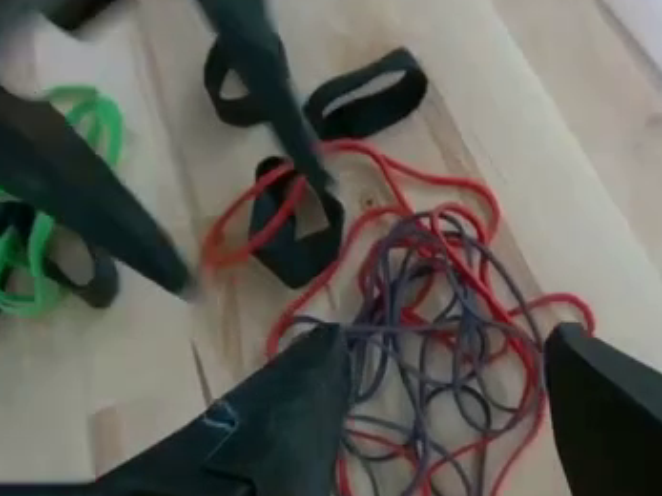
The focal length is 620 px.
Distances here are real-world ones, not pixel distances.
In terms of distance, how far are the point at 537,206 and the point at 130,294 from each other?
166 mm

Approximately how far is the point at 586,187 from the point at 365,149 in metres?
0.093

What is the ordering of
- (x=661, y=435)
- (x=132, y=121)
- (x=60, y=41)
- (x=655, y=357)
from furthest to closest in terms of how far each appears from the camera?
(x=60, y=41)
(x=132, y=121)
(x=655, y=357)
(x=661, y=435)

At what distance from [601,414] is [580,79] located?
8.76 inches

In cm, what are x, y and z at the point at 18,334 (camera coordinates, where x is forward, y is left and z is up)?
(25.8, 12.2, -3.4)

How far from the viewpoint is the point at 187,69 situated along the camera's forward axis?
305 mm

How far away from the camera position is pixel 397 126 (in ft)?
0.886

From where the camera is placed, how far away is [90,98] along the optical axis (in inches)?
11.95

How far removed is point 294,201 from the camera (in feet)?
0.808

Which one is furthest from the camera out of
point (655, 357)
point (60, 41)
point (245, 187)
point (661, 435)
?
point (60, 41)

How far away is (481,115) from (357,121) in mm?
54

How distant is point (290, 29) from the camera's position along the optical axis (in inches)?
12.04

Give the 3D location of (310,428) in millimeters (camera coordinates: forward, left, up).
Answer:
(77, 2, -22)

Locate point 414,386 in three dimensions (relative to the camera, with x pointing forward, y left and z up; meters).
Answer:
(0.219, -0.030, -0.049)

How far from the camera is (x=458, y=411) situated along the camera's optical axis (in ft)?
0.698

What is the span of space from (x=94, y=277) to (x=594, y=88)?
222 mm

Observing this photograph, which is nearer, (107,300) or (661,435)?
(661,435)

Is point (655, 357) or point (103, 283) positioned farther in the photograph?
point (103, 283)

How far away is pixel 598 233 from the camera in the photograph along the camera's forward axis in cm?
23.3

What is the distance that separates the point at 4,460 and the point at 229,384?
0.278 feet

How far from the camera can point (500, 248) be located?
0.237 m

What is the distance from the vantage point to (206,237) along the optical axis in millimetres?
262
